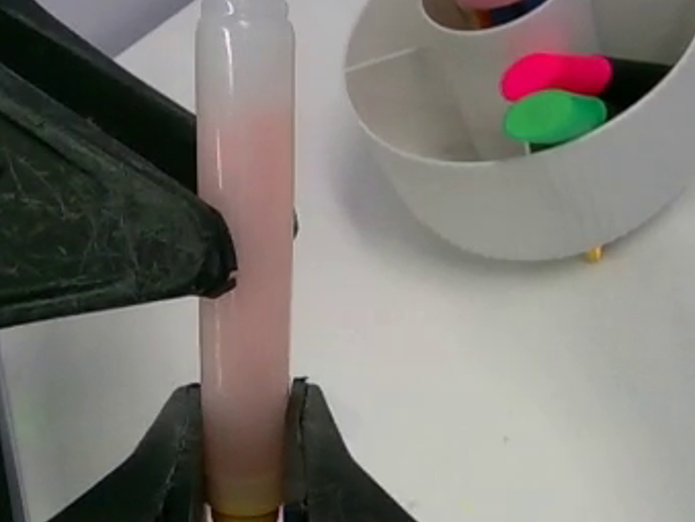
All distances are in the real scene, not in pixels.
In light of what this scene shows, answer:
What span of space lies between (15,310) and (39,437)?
365 millimetres

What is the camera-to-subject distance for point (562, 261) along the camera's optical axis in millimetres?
376

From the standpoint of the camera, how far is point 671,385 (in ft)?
1.078

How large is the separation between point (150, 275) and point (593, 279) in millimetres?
288

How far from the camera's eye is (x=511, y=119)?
0.284 metres

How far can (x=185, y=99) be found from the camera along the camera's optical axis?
0.547m

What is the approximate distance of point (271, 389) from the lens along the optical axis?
0.400 ft

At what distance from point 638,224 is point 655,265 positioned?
0.066 ft

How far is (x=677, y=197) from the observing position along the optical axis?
371 mm

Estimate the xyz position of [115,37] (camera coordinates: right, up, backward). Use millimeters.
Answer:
(-181, 174, -627)

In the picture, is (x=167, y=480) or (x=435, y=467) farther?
(x=435, y=467)

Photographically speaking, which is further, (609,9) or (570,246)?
(570,246)

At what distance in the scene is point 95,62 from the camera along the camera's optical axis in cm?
14.2

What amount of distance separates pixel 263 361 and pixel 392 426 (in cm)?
25.5

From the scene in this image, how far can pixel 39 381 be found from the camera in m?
0.468

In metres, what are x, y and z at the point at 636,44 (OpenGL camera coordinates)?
(0.112, 0.084, -0.329)

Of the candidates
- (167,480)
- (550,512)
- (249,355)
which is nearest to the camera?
(167,480)

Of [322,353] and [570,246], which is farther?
[322,353]

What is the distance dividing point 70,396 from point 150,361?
56 millimetres

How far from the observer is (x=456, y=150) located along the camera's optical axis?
0.377 m

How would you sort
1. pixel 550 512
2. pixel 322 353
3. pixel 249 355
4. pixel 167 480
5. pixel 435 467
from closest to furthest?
1. pixel 167 480
2. pixel 249 355
3. pixel 550 512
4. pixel 435 467
5. pixel 322 353

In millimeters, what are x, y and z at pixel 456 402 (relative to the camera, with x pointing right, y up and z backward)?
(47, -63, -360)

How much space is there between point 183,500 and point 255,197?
44mm
